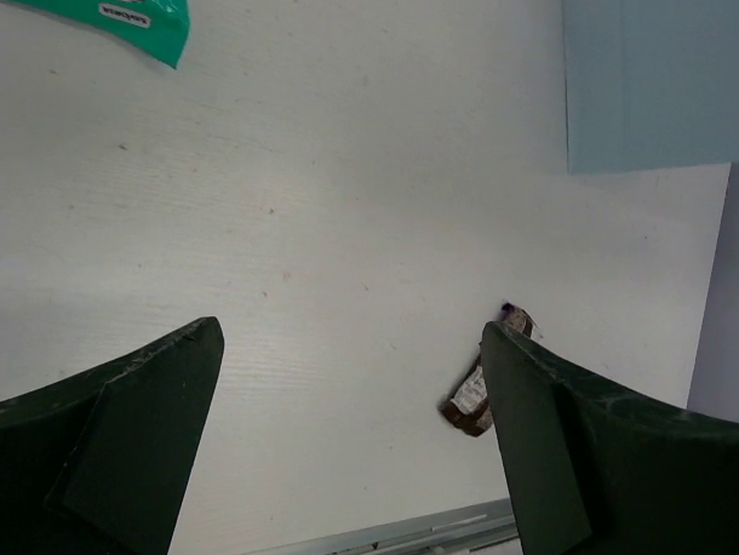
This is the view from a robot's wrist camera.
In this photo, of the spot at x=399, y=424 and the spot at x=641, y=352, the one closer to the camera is the spot at x=399, y=424.
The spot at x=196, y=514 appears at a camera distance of 31.5 cm.
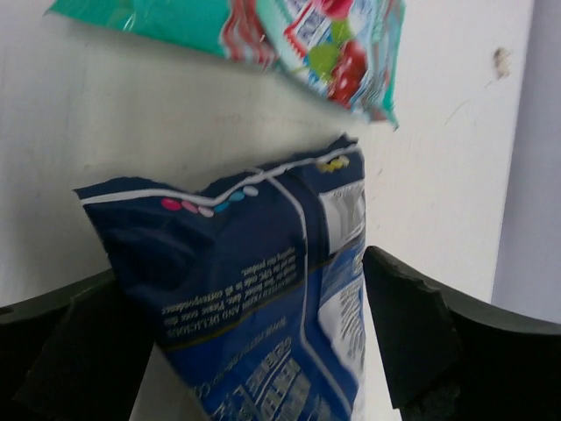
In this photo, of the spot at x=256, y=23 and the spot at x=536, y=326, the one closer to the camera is the spot at x=536, y=326.
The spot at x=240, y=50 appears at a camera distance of 13.6 cm.
